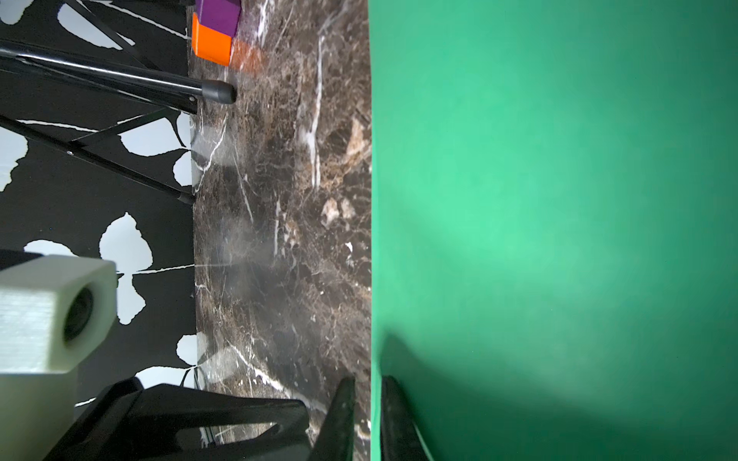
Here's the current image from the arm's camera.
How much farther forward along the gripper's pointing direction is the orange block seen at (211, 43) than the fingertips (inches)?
9
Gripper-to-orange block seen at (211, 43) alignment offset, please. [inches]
left: 6 and up: 5
